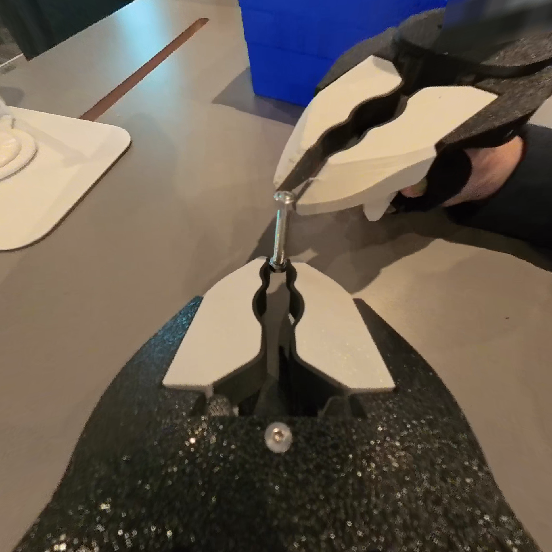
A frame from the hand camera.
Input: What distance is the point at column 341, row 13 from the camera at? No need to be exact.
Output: 0.20 metres
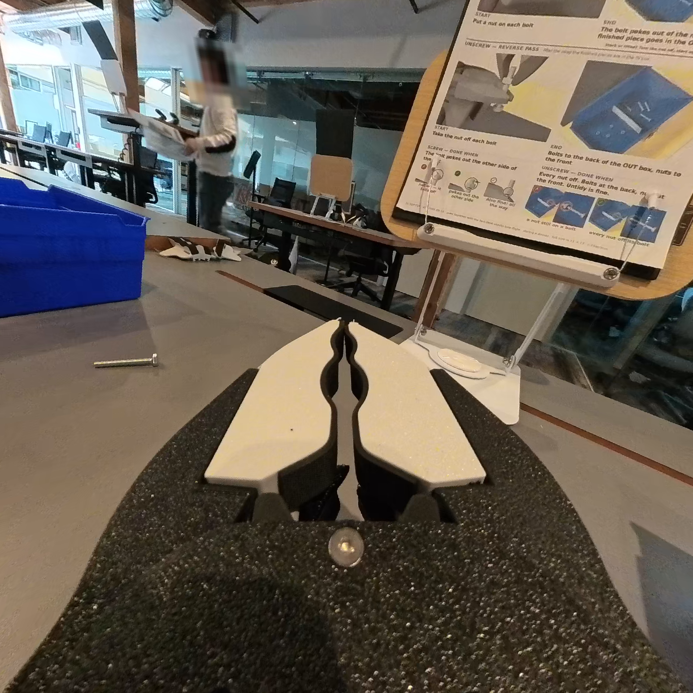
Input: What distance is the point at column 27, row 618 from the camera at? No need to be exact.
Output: 0.11 metres
